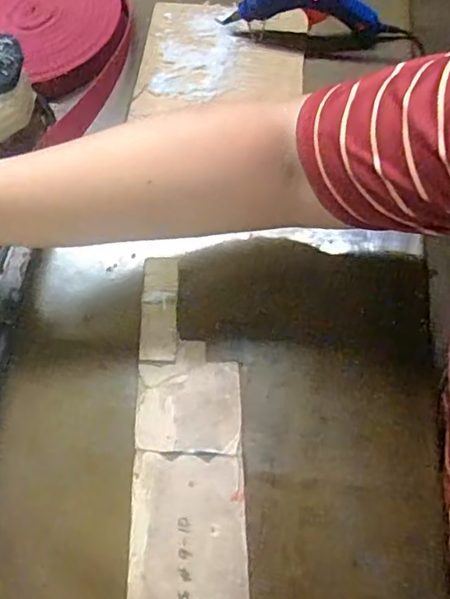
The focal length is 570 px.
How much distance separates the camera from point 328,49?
0.547 m

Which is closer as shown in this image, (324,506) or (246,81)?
(324,506)

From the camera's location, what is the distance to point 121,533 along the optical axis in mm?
411

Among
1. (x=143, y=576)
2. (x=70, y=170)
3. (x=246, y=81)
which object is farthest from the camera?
(x=246, y=81)

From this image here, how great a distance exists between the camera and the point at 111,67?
1.670 feet

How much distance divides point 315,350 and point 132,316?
13.9 cm

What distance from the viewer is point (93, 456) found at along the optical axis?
1.377ft

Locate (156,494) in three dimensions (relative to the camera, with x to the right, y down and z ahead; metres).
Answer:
(-0.047, 0.124, 0.403)

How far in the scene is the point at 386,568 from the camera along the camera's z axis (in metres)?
0.396

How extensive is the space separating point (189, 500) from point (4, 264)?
212mm

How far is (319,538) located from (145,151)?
267 mm

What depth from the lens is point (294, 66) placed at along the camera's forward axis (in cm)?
53.6

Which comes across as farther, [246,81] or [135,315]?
[246,81]

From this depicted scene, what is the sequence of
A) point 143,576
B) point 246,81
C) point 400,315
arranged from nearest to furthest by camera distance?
point 143,576 → point 400,315 → point 246,81

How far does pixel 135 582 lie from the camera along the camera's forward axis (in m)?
0.386

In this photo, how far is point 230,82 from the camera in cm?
52.7

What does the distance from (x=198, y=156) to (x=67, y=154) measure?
8.1 cm

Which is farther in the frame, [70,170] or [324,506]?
[324,506]

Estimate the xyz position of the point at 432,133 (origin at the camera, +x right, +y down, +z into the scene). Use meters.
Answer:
(0.101, -0.082, 0.279)

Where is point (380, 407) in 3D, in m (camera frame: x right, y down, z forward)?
(0.105, 0.070, 0.425)

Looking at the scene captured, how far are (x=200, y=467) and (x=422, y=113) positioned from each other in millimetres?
265

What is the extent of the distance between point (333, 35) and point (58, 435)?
446mm

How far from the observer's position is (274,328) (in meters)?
0.448
